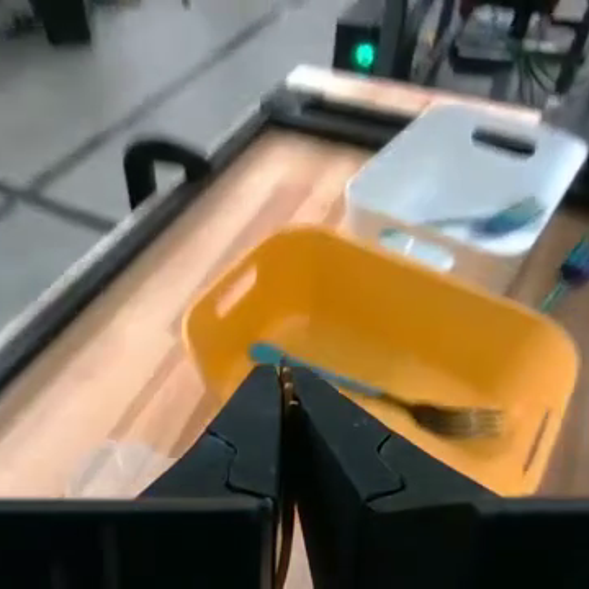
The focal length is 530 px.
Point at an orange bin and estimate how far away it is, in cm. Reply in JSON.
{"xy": [373, 318], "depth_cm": 38.8}
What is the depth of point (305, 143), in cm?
61.1
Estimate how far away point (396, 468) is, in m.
0.064
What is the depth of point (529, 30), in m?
2.194
